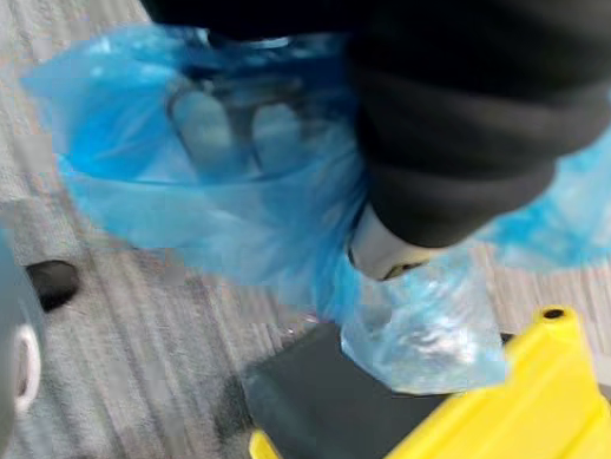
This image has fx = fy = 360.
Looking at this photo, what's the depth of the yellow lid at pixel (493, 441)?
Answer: 0.267m
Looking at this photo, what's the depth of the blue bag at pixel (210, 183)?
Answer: 0.107m
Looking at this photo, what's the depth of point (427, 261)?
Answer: 0.103m
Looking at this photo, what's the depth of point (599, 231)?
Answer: 0.076m
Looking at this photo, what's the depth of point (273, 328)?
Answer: 0.637m
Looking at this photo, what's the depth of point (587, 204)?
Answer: 0.079m
